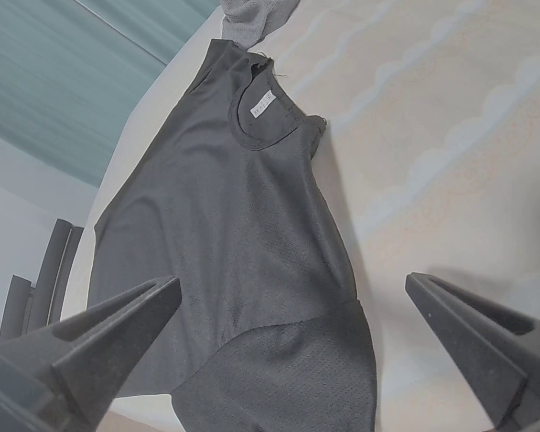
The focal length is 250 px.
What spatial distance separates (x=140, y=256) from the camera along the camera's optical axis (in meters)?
0.342

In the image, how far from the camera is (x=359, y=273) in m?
0.128

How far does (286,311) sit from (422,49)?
0.636 ft

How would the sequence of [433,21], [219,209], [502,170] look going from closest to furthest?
1. [502,170]
2. [433,21]
3. [219,209]

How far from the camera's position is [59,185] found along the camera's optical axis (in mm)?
2043

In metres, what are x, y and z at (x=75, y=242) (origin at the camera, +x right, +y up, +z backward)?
(-1.760, -0.323, -1.976)

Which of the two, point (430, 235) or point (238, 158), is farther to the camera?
point (238, 158)

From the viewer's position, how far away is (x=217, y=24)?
2.210 ft

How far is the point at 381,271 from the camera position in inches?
4.72

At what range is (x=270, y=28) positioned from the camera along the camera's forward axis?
303mm

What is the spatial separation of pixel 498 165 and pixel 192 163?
316mm

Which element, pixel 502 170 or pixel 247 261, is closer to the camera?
pixel 502 170

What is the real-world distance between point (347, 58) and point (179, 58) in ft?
3.439

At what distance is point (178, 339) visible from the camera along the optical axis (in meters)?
0.212

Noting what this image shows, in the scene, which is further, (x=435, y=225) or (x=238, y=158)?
(x=238, y=158)

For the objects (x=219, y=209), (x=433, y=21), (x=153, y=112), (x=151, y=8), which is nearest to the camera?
(x=433, y=21)

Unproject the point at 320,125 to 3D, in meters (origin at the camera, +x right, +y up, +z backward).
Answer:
(0.037, 0.065, -0.171)

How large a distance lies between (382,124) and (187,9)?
1670 millimetres

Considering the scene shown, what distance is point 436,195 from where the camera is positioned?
0.353ft

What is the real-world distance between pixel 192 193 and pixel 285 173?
15.3 cm

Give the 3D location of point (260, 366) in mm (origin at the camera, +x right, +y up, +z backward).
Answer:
(-6, -89, -139)

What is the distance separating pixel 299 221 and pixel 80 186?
2.886 m

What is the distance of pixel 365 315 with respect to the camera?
0.392ft
